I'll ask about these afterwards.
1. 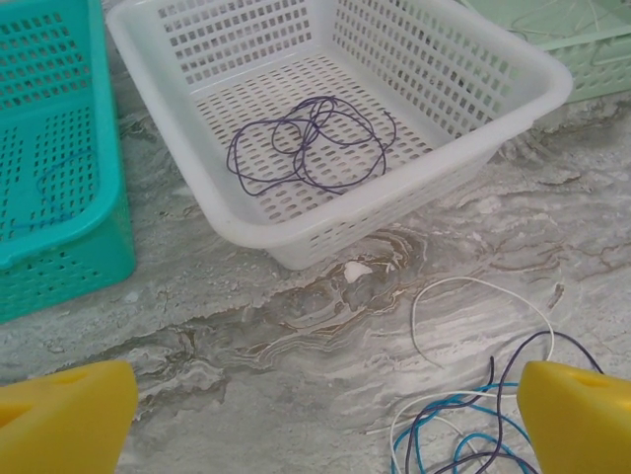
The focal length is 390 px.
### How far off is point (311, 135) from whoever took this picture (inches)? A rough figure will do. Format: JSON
{"estimate_in": 15}

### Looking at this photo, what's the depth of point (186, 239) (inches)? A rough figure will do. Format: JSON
{"estimate_in": 13}

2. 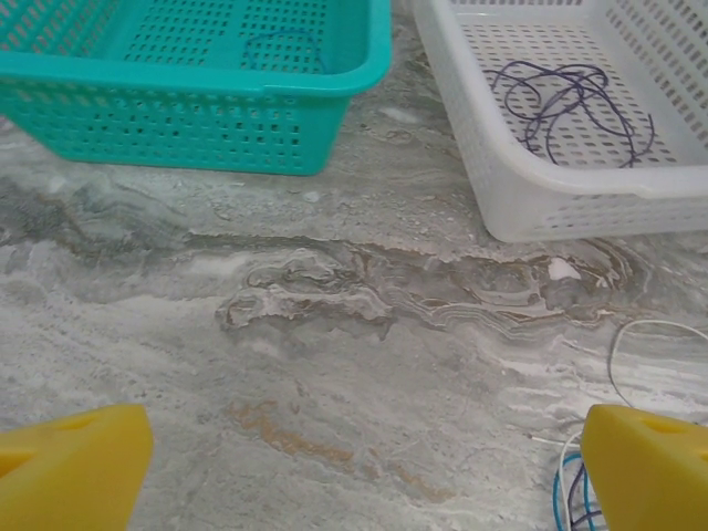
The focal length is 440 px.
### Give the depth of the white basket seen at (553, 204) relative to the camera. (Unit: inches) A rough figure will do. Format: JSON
{"estimate_in": 9}

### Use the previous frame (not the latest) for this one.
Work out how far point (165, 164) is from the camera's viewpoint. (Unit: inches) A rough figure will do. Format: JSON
{"estimate_in": 15}

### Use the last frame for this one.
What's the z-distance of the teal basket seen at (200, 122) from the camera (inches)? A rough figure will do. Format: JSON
{"estimate_in": 10}

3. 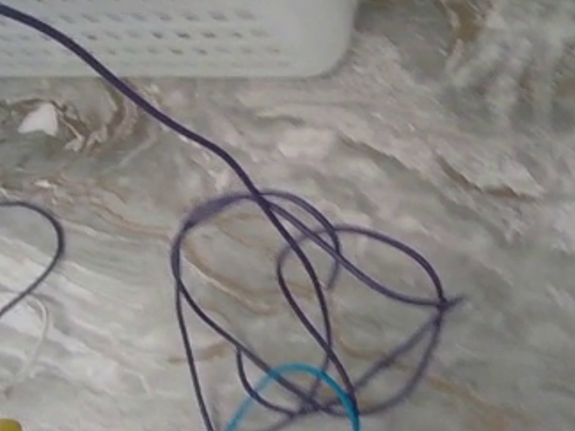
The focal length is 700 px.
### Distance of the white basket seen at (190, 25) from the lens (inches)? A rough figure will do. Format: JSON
{"estimate_in": 10}

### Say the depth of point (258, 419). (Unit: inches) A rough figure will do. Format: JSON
{"estimate_in": 9}

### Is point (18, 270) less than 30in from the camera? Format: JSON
{"estimate": true}

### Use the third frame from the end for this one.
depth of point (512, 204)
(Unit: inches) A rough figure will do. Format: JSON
{"estimate_in": 13}

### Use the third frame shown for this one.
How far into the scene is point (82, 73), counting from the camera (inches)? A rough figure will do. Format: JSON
{"estimate_in": 12}

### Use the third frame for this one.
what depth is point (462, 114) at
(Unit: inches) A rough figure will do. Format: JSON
{"estimate_in": 10}

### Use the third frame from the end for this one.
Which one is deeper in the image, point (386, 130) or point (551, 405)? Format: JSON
{"estimate": "point (386, 130)"}

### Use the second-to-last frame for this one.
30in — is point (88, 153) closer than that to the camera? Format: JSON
{"estimate": true}

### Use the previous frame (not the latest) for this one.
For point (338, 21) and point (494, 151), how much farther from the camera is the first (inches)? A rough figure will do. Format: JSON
{"estimate_in": 8}

